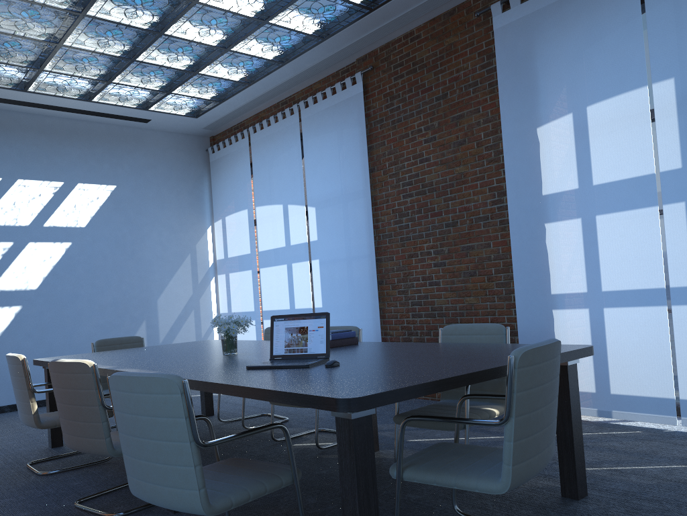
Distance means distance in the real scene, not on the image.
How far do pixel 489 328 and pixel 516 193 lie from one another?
6.26 feet

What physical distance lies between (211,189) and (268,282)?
7.57 ft

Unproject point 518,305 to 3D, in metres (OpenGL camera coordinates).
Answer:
(1.60, -0.22, -5.45)

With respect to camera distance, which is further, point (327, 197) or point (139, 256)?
point (139, 256)

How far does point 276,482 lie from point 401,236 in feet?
14.3

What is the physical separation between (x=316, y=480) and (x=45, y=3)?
189 inches

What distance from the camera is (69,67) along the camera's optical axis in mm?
6791

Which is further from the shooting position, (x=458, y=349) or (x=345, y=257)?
(x=345, y=257)

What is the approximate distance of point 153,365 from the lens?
3.98m

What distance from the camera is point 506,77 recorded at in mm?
5457

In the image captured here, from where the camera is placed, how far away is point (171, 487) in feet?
7.77

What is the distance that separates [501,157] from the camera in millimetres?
5622

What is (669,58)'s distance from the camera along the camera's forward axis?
173 inches

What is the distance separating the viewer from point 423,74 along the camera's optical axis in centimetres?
632

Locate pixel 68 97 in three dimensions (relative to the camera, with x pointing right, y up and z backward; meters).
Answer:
(-3.56, 2.39, -7.69)

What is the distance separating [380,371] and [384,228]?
165 inches

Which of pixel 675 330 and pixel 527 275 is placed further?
pixel 527 275

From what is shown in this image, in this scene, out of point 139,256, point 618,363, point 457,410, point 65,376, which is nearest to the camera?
point 457,410

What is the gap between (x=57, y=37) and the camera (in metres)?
6.06

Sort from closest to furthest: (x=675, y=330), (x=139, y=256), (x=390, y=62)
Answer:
(x=675, y=330) → (x=390, y=62) → (x=139, y=256)

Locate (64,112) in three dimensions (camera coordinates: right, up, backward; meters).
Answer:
(-3.85, 2.34, -8.22)

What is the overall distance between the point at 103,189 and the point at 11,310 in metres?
2.12

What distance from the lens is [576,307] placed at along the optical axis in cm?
502
